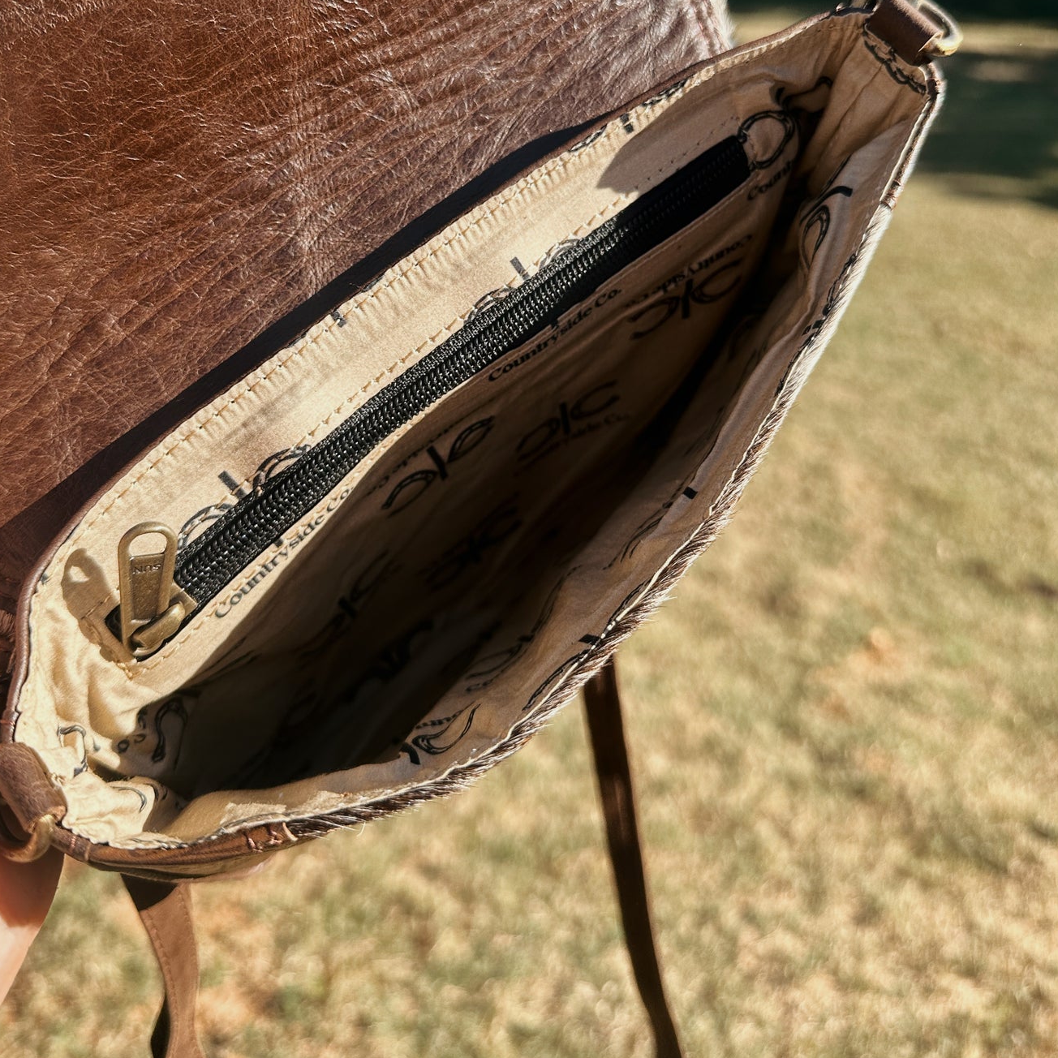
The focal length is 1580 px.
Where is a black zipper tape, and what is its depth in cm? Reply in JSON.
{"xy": [458, 367], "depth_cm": 35.3}
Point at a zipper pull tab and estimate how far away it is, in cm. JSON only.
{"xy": [149, 591], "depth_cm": 32.4}
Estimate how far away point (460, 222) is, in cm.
33.9
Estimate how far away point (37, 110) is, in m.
0.307
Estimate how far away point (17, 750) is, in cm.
30.3
